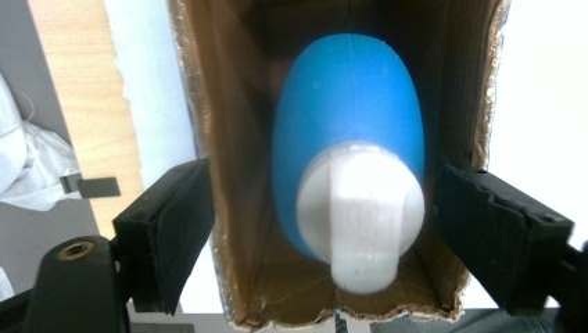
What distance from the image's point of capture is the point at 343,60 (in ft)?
0.316

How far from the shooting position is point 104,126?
0.295 m

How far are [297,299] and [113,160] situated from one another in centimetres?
26.1

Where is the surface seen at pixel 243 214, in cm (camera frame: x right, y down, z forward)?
(-2.3, 2.2, 13.8)

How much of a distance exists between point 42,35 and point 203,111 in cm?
28.2

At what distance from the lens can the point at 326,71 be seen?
0.096m

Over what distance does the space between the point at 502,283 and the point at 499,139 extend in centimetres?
23.4

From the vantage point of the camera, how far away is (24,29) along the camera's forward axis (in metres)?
0.908

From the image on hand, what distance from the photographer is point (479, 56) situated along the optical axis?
0.307 ft

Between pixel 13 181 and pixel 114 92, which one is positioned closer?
pixel 114 92

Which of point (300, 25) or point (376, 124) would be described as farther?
point (300, 25)

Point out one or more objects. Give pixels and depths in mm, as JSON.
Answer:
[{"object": "blue bottle", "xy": [350, 131], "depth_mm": 86}]

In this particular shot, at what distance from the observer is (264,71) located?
0.222 m

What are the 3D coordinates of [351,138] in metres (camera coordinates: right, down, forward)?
(0.016, -0.008, 0.085)

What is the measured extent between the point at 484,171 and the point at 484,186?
1.1 centimetres

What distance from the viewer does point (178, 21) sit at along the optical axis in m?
0.094

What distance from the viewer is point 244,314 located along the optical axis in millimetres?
132

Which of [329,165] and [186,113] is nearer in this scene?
[329,165]
